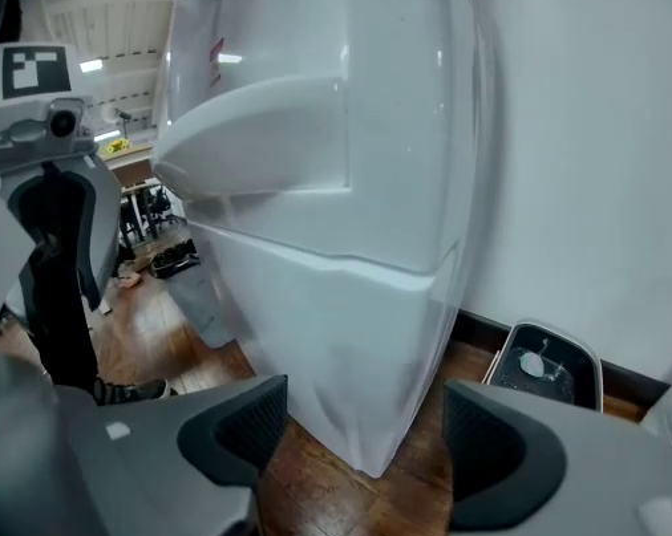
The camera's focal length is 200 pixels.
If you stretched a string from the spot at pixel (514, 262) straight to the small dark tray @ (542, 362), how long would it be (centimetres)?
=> It's about 18.8 cm.
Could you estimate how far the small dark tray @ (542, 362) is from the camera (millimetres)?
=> 209 mm, roughly.
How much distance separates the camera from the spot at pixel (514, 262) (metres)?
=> Somewhere near 0.258 m.
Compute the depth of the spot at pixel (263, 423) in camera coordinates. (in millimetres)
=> The camera is 64 mm from the spot at pixel (263, 423).
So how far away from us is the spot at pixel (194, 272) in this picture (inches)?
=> 17.2 in, roughly.
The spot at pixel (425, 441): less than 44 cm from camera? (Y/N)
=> Y
